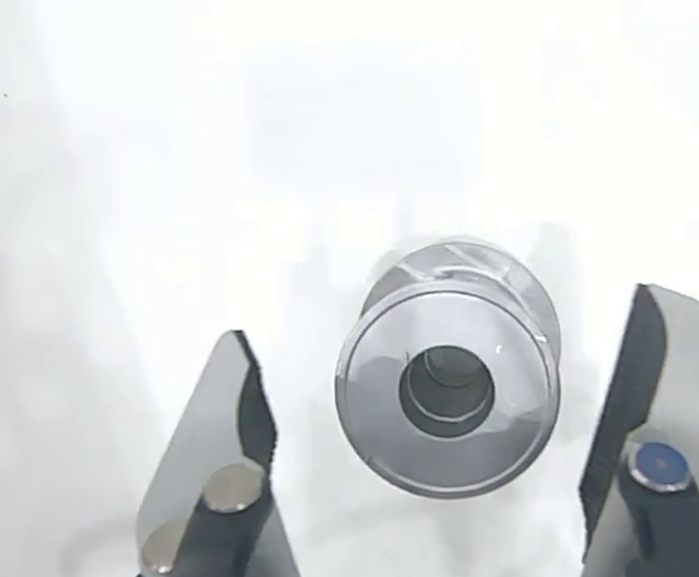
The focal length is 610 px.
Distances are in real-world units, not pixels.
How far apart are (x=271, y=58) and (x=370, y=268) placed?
0.067 metres

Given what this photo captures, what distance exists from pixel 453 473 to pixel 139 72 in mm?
147

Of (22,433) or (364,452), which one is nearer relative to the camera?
(364,452)

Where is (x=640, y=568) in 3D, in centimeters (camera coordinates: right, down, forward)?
(3.5, 3.6, 7.1)

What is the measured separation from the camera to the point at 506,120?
0.559 feet

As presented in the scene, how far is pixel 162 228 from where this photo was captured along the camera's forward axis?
197mm

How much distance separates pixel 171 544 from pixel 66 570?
0.168 m

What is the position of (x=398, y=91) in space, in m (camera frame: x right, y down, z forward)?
(0.012, -0.054, 0.176)

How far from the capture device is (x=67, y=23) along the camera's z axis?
0.194 metres

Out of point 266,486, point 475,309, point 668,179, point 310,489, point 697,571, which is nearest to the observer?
point 697,571

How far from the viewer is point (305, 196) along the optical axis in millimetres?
186

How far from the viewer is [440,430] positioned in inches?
5.04

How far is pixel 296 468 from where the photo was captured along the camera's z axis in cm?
20.0

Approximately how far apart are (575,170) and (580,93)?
22 millimetres

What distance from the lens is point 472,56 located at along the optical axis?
0.170 m

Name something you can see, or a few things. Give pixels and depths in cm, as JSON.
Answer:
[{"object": "metal spool", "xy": [445, 395], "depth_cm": 13.3}]

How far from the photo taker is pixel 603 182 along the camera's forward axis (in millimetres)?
167

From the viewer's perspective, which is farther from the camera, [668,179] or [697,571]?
[668,179]
